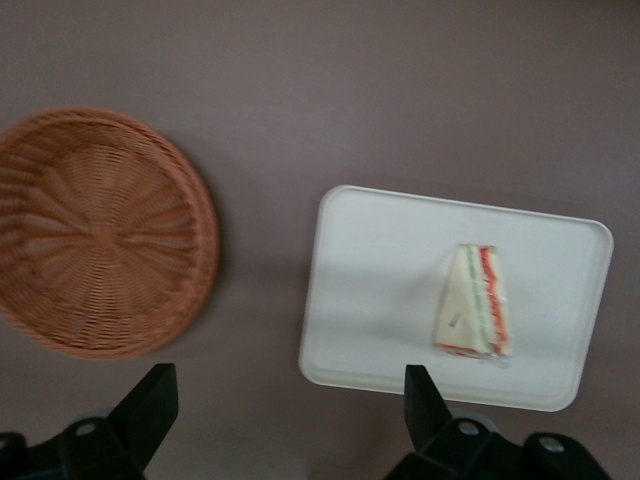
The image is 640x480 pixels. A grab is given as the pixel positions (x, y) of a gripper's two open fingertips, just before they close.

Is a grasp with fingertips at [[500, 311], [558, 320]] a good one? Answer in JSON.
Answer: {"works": false, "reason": "finger_hits_object"}

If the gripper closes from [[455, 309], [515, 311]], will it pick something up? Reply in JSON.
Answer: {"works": true}

